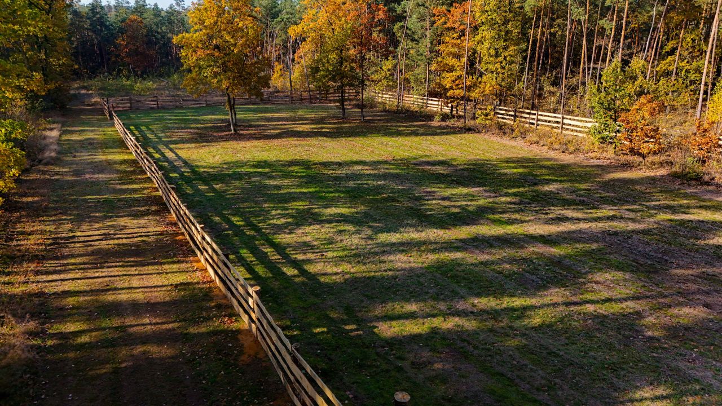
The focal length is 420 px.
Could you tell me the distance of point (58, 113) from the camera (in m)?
43.1

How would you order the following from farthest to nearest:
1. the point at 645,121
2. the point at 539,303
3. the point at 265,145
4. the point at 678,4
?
the point at 678,4 > the point at 265,145 > the point at 645,121 > the point at 539,303

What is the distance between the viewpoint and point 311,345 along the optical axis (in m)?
8.72

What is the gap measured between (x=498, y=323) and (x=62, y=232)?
14328 mm

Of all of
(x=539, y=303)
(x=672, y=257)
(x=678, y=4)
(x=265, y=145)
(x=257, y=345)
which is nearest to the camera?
(x=257, y=345)

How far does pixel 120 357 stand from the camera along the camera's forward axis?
8.29 metres

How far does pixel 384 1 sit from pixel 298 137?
53.1 m

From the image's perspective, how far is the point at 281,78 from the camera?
68188 mm

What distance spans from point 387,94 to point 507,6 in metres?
21.8

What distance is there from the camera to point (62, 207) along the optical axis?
55.6ft

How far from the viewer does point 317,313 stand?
985 cm

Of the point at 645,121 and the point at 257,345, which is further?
the point at 645,121

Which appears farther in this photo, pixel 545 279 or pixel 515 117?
pixel 515 117

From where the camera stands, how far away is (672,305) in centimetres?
1014

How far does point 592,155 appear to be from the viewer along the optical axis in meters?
25.4

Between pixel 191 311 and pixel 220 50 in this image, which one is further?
pixel 220 50

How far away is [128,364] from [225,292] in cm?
284

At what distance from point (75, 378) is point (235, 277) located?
3.51 m

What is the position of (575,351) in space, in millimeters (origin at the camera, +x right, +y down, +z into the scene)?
(4330, 2995, 8547)

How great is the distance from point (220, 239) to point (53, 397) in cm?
703

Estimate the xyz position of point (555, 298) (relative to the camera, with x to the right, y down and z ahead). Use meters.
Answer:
(4.84, 2.37, 10.48)

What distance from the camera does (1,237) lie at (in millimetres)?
13750

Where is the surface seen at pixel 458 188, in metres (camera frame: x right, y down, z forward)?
(4.51, -0.67, 19.58)
